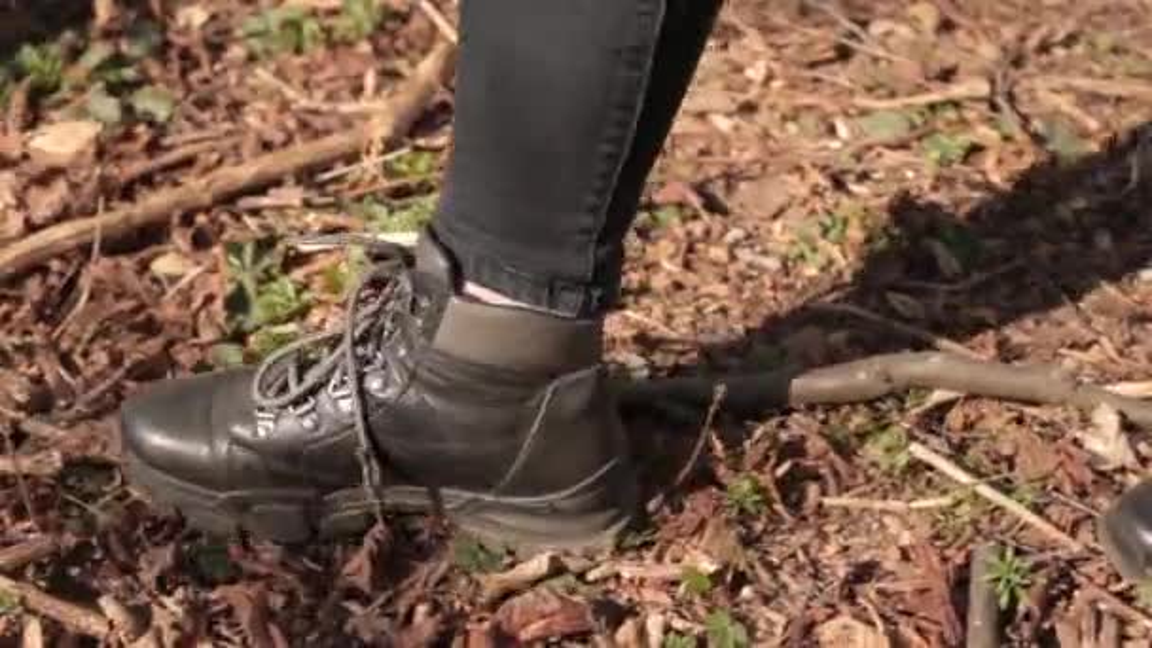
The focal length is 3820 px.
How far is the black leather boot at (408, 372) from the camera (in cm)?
203.8
